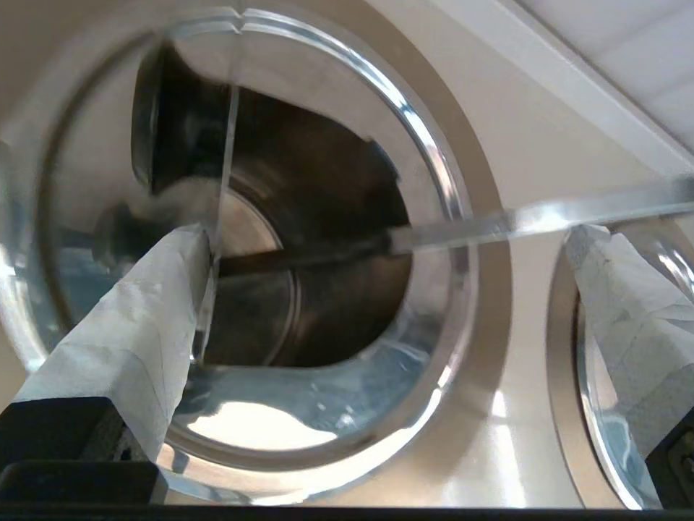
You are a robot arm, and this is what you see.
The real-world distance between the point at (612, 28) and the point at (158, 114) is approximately 38.2 centimeters.
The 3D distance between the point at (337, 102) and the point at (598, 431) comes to 31.2 centimeters.
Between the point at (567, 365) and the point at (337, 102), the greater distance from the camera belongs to the point at (567, 365).
